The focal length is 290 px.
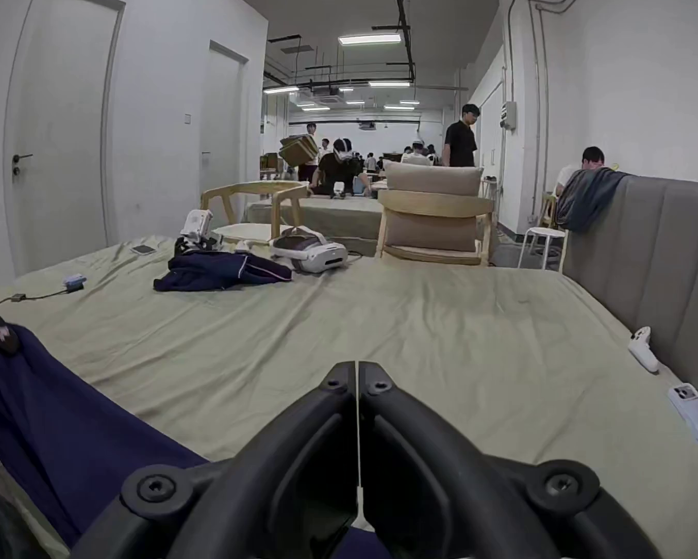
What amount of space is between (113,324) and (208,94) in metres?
3.120

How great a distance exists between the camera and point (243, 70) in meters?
2.977

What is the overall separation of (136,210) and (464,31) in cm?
828.5

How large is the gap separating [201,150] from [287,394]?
313.8 centimetres

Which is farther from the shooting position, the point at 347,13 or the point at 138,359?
the point at 347,13

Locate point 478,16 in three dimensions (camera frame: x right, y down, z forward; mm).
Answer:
(3111, -6150, 4554)

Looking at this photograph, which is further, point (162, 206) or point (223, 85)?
point (223, 85)

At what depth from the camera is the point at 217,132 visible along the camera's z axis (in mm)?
2887

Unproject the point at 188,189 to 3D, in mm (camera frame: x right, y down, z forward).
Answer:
(-1651, -865, 2622)

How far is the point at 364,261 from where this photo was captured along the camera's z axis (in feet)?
3.453

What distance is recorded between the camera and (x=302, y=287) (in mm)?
799

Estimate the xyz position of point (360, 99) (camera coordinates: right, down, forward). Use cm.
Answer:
(27.4, -456.7, 654.7)

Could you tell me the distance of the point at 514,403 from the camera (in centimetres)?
38.1

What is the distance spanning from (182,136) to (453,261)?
270.3 centimetres

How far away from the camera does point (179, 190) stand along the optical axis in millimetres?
2492

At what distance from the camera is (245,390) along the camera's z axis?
0.417 meters

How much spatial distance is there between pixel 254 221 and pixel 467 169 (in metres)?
1.769

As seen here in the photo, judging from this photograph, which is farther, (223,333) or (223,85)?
(223,85)

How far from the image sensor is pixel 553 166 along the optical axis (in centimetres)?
282.0

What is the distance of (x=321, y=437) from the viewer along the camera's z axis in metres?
0.071

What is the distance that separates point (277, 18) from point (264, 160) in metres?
4.151

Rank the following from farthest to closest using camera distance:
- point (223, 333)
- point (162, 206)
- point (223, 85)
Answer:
point (223, 85) > point (162, 206) > point (223, 333)

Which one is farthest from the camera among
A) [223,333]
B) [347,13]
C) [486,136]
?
[347,13]
